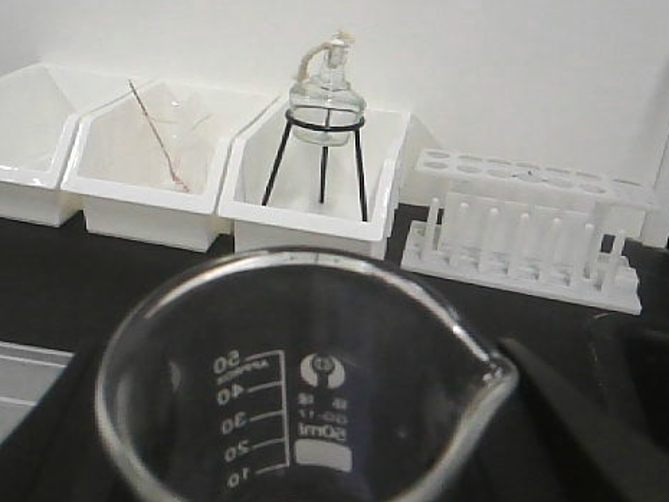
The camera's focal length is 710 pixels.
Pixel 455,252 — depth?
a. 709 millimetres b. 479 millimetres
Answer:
a.
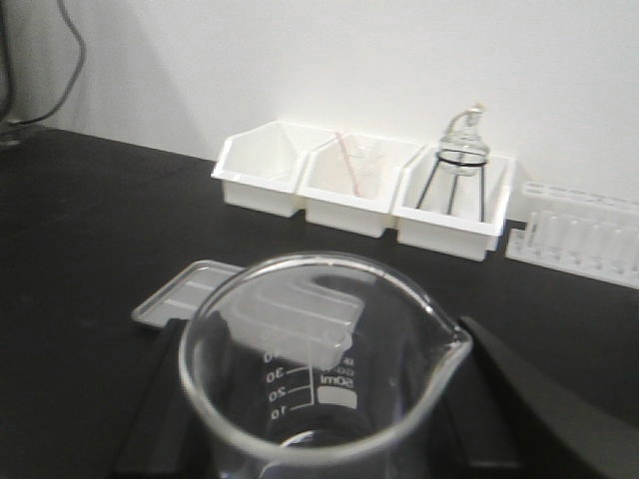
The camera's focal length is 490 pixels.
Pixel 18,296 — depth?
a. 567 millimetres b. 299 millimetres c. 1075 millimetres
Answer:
a.
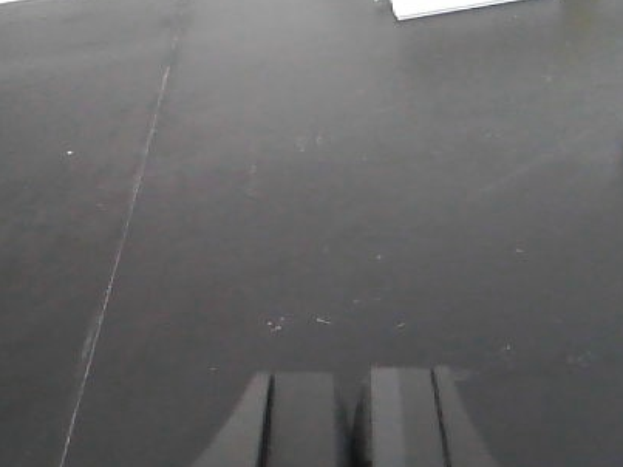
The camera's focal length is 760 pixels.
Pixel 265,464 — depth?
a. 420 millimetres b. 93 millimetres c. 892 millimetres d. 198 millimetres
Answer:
b.
